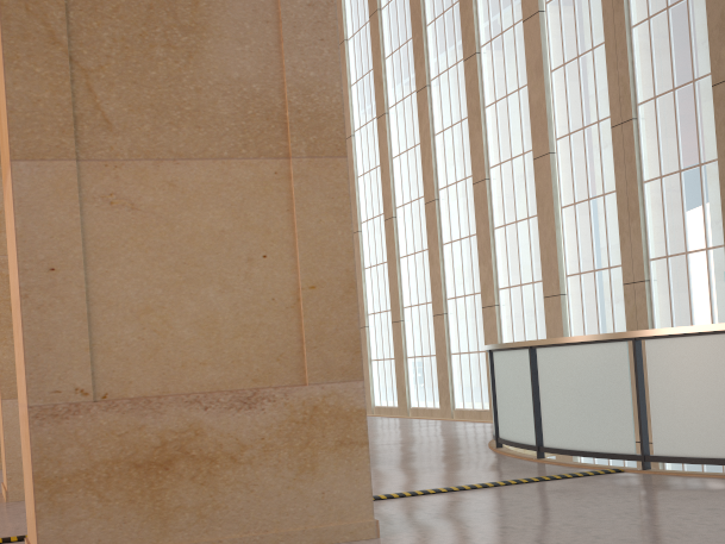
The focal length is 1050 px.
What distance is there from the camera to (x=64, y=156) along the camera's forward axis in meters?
8.92

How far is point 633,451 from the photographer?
13.5 metres

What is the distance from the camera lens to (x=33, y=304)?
8687mm

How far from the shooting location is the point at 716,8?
2101 cm

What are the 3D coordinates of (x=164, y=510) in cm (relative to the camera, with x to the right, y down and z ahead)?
(-171, 205, 889)

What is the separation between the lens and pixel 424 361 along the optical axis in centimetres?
3416

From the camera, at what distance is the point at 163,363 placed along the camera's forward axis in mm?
9060

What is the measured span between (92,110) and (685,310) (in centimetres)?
1603

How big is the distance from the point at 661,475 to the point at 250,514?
231 inches

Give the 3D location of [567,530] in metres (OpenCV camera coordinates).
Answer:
(1.82, 2.29, 9.33)

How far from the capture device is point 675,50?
73.3 feet

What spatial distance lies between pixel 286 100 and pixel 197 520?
3865 millimetres

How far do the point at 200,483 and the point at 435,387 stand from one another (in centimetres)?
2479

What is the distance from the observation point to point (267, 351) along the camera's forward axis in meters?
9.40

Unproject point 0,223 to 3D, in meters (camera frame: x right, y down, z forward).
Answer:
(-5.21, -0.71, 14.96)

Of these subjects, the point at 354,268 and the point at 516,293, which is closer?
the point at 354,268

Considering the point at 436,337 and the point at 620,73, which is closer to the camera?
the point at 620,73

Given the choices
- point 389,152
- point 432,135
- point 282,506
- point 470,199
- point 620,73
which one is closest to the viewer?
point 282,506

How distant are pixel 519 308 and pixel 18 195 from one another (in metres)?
21.0

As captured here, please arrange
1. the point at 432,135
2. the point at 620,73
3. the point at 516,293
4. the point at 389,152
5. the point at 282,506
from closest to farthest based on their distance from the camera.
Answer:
the point at 282,506 < the point at 620,73 < the point at 516,293 < the point at 432,135 < the point at 389,152

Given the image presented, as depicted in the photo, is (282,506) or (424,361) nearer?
(282,506)

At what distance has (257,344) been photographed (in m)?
9.38

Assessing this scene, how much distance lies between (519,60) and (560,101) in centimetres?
231
